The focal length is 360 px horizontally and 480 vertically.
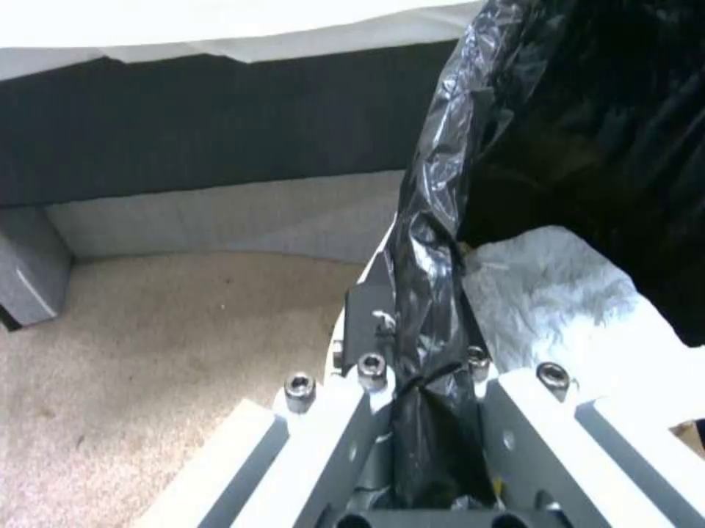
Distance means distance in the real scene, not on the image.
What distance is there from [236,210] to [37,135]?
0.27 meters

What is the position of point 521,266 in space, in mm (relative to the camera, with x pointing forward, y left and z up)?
(216, -105, 1)

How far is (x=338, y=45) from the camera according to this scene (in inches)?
13.73

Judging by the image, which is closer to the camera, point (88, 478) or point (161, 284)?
point (88, 478)

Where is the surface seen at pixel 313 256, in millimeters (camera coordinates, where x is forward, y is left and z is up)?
(655, 65, 16)

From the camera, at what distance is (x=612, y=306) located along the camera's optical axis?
0.629 feet

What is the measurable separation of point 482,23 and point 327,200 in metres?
0.45

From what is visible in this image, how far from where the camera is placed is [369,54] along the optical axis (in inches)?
14.48

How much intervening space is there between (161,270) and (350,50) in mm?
467

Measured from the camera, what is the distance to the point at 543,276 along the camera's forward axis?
8.25 inches

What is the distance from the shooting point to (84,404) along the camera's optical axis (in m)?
0.50

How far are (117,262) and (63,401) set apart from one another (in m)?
0.21

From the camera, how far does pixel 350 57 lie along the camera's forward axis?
0.37 metres

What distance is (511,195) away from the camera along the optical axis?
211mm

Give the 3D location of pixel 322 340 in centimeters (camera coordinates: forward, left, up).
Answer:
(56.5, 4.3, -8.6)

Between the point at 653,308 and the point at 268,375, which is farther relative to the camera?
the point at 268,375

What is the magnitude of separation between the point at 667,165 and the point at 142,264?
0.71m

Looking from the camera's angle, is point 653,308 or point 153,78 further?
point 153,78

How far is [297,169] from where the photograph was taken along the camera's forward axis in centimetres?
44.7

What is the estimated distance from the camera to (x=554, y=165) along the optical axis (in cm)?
19.1

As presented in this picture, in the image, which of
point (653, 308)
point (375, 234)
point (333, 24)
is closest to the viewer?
point (653, 308)

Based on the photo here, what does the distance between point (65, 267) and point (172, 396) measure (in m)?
0.30

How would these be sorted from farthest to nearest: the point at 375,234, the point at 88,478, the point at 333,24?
the point at 375,234, the point at 88,478, the point at 333,24
